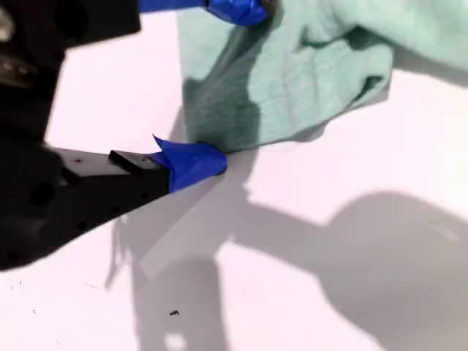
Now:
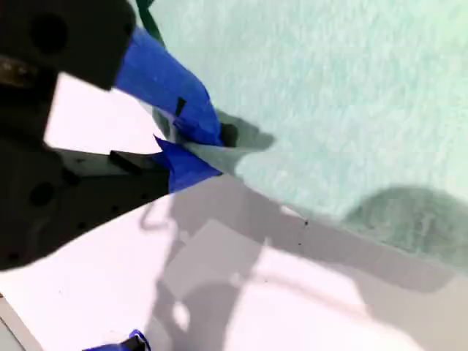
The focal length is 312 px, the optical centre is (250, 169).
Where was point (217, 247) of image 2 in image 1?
out of view
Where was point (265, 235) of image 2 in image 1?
out of view
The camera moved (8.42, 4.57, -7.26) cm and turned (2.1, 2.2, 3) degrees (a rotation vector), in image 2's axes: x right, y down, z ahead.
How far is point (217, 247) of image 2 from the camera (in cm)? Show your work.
Same point in image 1: out of view, so can't triangulate
Depth by eye ≈ 14.1 cm
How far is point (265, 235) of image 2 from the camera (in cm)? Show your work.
Same point in image 1: out of view, so can't triangulate
Depth by eye ≈ 12.8 cm
